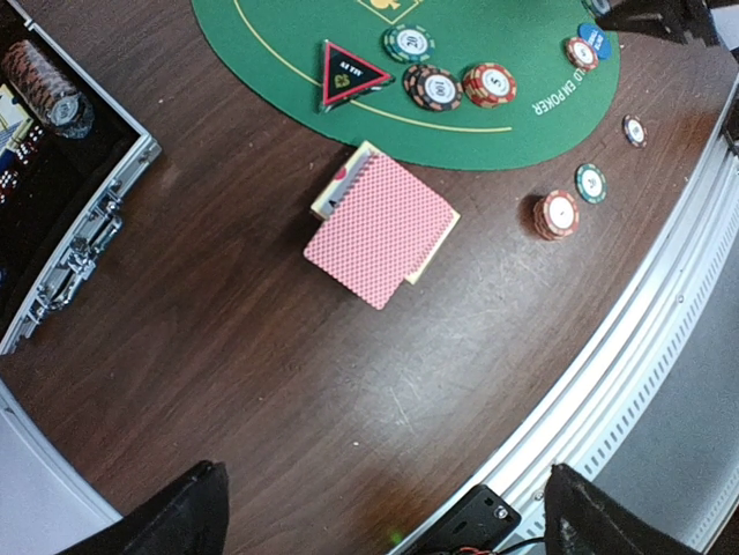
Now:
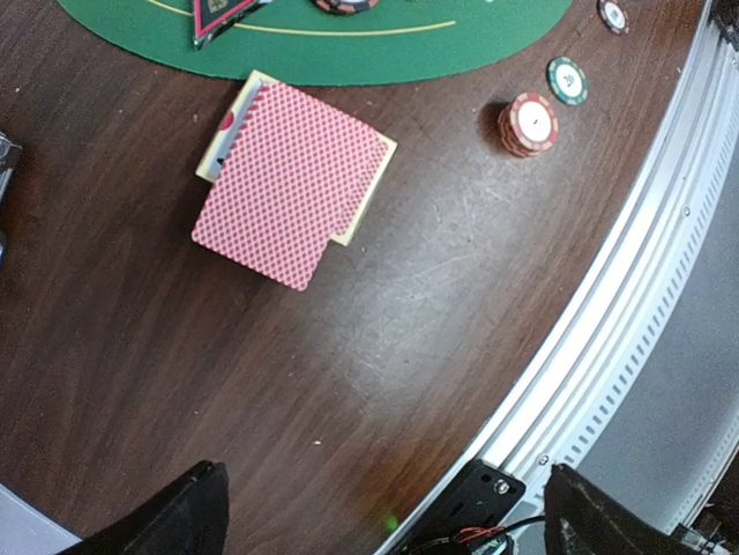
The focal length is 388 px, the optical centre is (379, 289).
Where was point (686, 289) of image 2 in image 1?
[676, 366]
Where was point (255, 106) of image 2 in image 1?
[367, 168]
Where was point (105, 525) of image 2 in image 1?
[137, 491]
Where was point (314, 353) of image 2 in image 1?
[370, 366]
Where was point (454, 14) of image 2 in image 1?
[511, 122]
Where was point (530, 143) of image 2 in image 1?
[556, 229]
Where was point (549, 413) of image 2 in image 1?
[547, 454]
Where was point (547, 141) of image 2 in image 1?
[569, 229]
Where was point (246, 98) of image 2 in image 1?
[357, 160]
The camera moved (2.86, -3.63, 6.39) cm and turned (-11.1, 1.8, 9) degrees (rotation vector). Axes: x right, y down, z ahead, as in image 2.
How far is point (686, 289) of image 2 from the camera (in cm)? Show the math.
Same point in image 1: (676, 366)
Lens distortion: too large to triangulate
Estimated depth ≈ 31.4 cm
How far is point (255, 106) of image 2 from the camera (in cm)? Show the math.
Same point in image 1: (367, 168)
Lens distortion: too large to triangulate
Estimated depth ≈ 17.0 cm
